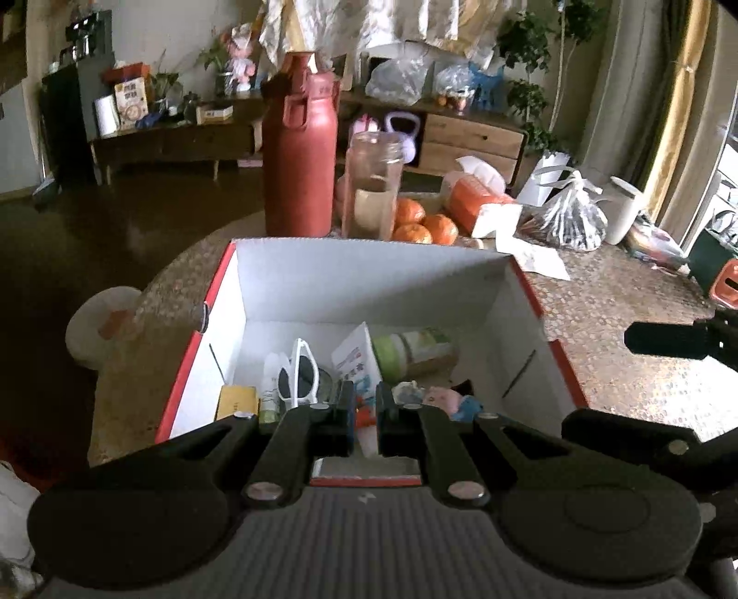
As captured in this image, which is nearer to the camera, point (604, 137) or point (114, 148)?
point (604, 137)

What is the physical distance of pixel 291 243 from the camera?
0.310m

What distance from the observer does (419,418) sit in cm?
9.7

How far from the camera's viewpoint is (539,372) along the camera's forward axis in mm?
262

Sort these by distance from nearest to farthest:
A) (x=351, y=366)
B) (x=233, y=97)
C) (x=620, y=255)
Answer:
(x=351, y=366) < (x=620, y=255) < (x=233, y=97)

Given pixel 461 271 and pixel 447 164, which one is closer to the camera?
pixel 461 271

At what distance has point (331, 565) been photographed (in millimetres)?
40

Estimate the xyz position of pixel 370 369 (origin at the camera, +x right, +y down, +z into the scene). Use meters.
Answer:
(0.004, 0.053, 0.294)

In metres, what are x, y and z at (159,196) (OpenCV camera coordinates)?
(-1.145, -0.616, 1.606)

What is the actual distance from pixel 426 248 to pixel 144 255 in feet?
4.578

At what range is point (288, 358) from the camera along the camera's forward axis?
0.340 metres

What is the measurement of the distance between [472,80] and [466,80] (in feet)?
0.179

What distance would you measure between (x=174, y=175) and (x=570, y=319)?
2.166 meters

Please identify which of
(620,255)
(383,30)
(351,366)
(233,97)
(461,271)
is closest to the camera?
(351,366)

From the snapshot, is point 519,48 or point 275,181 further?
point 519,48

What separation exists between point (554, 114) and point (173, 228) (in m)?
2.007

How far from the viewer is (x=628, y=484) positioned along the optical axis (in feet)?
0.151

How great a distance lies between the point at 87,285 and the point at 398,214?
1.369 m

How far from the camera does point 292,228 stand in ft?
1.527

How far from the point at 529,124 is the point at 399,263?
1.659 meters

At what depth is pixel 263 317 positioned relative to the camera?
369 millimetres

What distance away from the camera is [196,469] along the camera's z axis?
0.062 metres

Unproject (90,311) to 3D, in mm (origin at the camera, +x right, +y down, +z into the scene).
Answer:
(-758, 13, 730)
